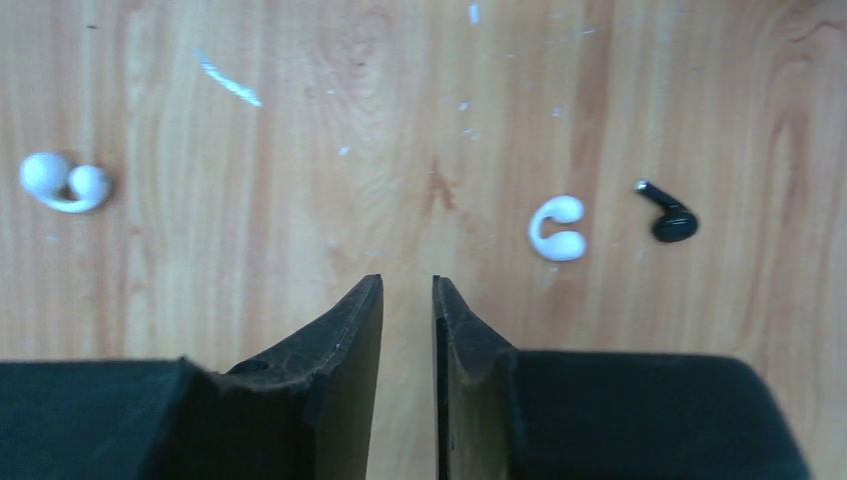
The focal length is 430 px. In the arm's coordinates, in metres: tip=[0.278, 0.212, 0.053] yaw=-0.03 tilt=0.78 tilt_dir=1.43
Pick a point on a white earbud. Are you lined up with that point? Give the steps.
White earbud: pixel (48, 175)
Spot straight below the gripper: (396, 269)
Error right in the image ≈ -0.138 m
Error up in the image ≈ 0.042 m
Image right, in the arm's axes = (cos(yaw), sin(yaw)) = (cos(-0.03), sin(-0.03)) = (1.000, -0.030)
Image up, in the arm's axes = (-sin(yaw), cos(yaw)) = (0.030, 1.000)
Move = error right × image right + error up × image up = -0.138 × (1.000, -0.030) + 0.042 × (0.030, 1.000) = (-0.137, 0.046) m
Goal = tip + move = (0.278, 0.212) + (-0.137, 0.046) = (0.141, 0.258) m
Distance to move = √((-0.137)² + 0.046²) = 0.145 m
Lined up (within 0.02 m)? 0.145 ≥ 0.02, so no
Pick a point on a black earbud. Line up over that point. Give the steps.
Black earbud: pixel (674, 225)
Spot straight below the gripper: (396, 269)
Error right in the image ≈ 0.120 m
Error up in the image ≈ 0.020 m
Image right, in the arm's axes = (cos(yaw), sin(yaw)) = (cos(-0.03), sin(-0.03)) = (1.000, -0.030)
Image up, in the arm's axes = (-sin(yaw), cos(yaw)) = (0.030, 1.000)
Move = error right × image right + error up × image up = 0.120 × (1.000, -0.030) + 0.020 × (0.030, 1.000) = (0.121, 0.016) m
Goal = tip + move = (0.278, 0.212) + (0.121, 0.016) = (0.399, 0.228) m
Distance to move = √(0.121² + 0.016²) = 0.122 m
Lined up to begin with (within 0.02 m)? 0.122 ≥ 0.02, so no
